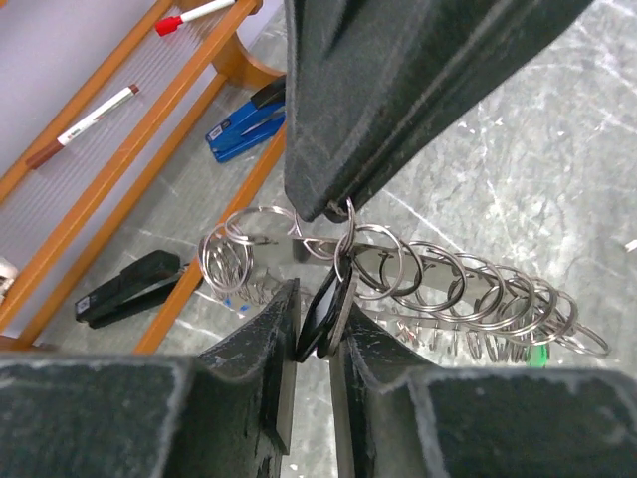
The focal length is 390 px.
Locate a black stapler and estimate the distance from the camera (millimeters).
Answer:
(129, 289), 437 millimeters

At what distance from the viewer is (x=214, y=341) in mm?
441

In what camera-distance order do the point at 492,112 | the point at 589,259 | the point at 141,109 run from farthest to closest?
the point at 492,112 → the point at 141,109 → the point at 589,259

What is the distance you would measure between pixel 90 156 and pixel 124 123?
50 millimetres

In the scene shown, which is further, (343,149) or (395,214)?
(395,214)

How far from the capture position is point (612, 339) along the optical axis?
339 mm

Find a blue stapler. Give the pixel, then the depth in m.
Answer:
(244, 123), 0.521 m

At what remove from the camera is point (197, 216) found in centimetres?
52.7

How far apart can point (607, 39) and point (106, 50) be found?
614mm

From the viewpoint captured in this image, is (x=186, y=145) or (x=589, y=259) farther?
(x=186, y=145)

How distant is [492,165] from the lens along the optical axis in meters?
0.444

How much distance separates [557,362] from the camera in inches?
13.49

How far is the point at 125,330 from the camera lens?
18.80 inches

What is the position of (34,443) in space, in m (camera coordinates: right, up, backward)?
(-0.022, -0.016, -0.030)

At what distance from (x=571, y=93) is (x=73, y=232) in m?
0.562

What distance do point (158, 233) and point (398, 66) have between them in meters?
0.519

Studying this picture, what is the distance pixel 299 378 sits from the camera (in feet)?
1.304

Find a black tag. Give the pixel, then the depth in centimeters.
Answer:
[320, 321], 11.2 centimeters

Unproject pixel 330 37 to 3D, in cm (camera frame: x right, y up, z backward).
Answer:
(0.3, 4.2, -8.1)

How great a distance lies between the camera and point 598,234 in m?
0.380
